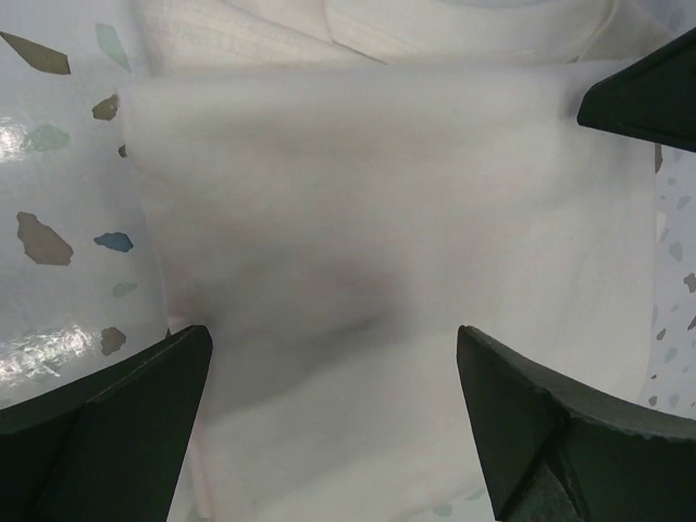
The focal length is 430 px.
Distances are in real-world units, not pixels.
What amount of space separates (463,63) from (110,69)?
14.1 cm

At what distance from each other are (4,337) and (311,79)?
5.33 inches

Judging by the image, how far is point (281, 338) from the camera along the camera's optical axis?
0.528 ft

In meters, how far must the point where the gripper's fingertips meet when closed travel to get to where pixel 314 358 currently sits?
0.025

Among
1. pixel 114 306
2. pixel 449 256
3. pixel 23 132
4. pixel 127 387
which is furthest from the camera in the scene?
pixel 449 256

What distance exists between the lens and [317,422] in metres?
0.173

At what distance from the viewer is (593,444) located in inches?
2.58

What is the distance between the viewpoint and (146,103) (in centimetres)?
11.8

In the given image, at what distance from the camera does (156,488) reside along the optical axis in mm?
105

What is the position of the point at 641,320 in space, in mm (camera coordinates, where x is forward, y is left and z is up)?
(248, -169, -33)

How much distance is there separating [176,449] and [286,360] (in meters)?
0.054

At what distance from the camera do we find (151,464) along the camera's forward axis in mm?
103

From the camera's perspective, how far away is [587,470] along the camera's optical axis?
6.7 cm

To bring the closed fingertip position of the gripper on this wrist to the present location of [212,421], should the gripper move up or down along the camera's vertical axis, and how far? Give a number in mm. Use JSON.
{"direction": "down", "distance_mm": 35}

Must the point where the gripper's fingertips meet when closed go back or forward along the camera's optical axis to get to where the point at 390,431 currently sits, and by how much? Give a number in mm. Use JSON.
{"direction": "forward", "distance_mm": 38}

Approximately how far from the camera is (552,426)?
0.257 feet

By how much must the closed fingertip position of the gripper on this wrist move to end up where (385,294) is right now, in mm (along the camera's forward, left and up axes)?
(23, -20, 12)

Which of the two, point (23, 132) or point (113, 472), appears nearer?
point (113, 472)

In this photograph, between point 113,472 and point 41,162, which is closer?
point 113,472

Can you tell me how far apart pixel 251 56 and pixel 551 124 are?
0.122 metres

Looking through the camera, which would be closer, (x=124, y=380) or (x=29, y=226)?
(x=124, y=380)

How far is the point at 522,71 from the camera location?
16.4cm

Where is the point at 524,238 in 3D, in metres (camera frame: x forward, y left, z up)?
(0.189, -0.076, 0.012)

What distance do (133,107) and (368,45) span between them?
95 mm

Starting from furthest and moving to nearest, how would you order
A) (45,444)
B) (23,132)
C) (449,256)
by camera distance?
(449,256), (23,132), (45,444)

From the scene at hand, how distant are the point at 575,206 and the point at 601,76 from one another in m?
0.058

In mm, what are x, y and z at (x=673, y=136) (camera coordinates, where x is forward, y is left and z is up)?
(139, -106, 43)
